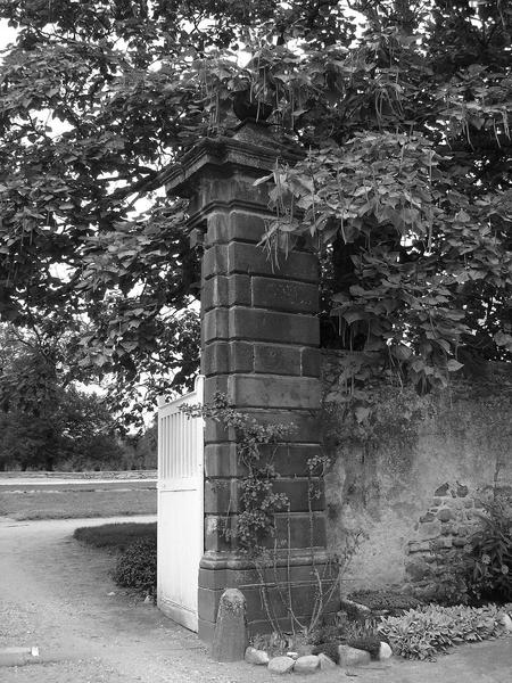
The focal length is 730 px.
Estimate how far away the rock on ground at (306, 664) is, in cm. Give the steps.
Edges: (294, 664), (320, 664)
True size ≈ 20.9 cm
Size in the image = 320 - 294 = 26 px
Depth = focal length * true size / size in the image = 730 * 20.9 / 26 = 586.8 cm
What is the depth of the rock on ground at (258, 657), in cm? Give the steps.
Edges: (245, 653), (269, 661)
True size ≈ 21.2 cm
Size in the image = sqrt((269 - 245)^2 + (661 - 653)^2) = 25 px
Depth = focal length * true size / size in the image = 730 * 21.2 / 25 = 619.0 cm
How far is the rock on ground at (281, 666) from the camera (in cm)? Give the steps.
Edges: (267, 665), (294, 665)
True size ≈ 21.3 cm
Size in the image = 294 - 267 = 27 px
Depth = focal length * true size / size in the image = 730 * 21.3 / 27 = 575.9 cm
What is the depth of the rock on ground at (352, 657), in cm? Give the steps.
Edges: (338, 656), (370, 656)
True size ≈ 25.5 cm
Size in the image = 370 - 338 = 32 px
Depth = focal length * true size / size in the image = 730 * 25.5 / 32 = 581.7 cm
